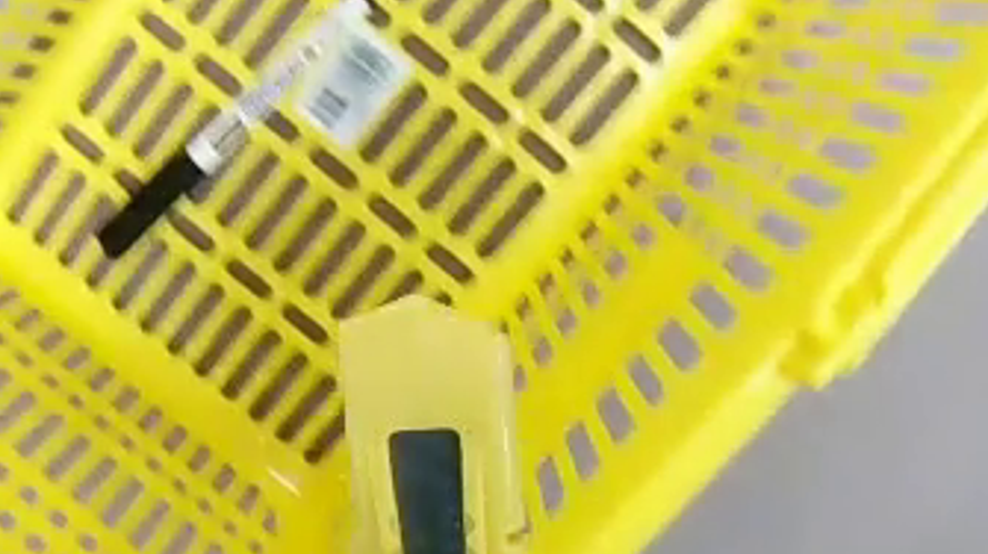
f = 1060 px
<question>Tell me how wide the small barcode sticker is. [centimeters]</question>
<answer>Width-wise, the small barcode sticker comes in at 4.2 centimeters.</answer>
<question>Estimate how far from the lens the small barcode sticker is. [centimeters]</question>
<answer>The range from the camera to the small barcode sticker is 38.5 centimeters.</answer>
